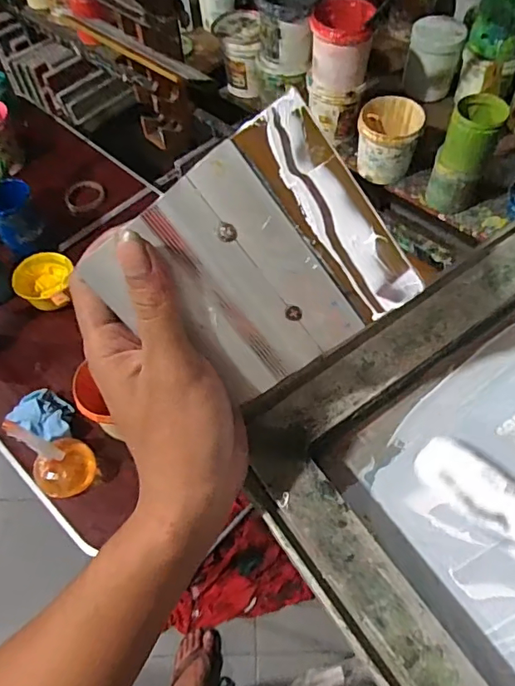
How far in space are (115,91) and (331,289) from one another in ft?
5.02

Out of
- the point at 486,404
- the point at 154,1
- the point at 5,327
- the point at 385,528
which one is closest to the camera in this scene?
the point at 385,528

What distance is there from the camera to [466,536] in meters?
0.28

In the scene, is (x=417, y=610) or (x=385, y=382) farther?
(x=385, y=382)

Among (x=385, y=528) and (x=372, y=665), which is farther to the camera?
(x=385, y=528)

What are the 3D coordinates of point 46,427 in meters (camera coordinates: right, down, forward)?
(-0.347, 0.138, 0.835)

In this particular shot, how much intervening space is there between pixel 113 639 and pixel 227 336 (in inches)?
6.44

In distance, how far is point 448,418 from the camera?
0.32 m

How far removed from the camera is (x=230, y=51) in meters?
1.13

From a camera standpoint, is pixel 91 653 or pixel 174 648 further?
pixel 174 648

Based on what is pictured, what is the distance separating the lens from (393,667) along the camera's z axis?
0.24m

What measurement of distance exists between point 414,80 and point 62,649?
1.27 m

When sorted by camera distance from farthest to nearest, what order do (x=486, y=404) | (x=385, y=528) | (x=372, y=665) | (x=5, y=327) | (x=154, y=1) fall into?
(x=5, y=327) > (x=154, y=1) > (x=486, y=404) > (x=385, y=528) > (x=372, y=665)

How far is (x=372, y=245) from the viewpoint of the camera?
22.3 cm

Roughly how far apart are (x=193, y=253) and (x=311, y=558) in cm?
16.4

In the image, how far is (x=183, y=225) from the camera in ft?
0.73

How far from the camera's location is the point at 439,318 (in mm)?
318

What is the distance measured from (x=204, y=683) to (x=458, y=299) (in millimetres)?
1261

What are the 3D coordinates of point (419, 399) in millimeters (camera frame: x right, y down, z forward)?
(102, 36, 323)

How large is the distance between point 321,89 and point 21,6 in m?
1.04

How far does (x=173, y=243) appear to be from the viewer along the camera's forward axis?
22.5 cm

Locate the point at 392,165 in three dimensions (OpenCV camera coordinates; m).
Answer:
(0.268, -0.353, 1.012)

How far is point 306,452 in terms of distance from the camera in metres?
0.28
